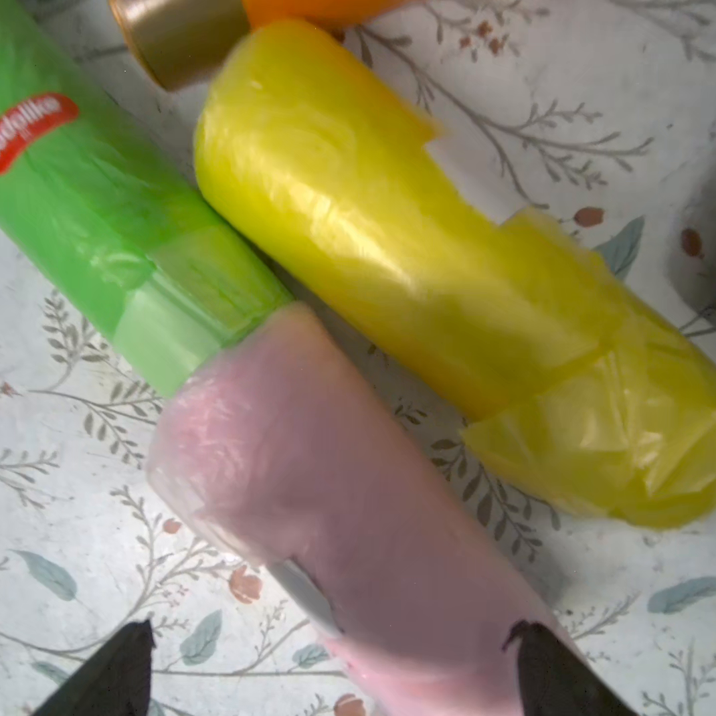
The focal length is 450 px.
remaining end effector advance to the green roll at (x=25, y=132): 5.9 centimetres
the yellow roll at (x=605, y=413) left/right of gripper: Right
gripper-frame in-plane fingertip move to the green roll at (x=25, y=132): Left by 7.6 centimetres; up by 9.2 centimetres
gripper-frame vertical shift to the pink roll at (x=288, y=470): Up by 2.7 centimetres
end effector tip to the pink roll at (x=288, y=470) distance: 3.7 centimetres
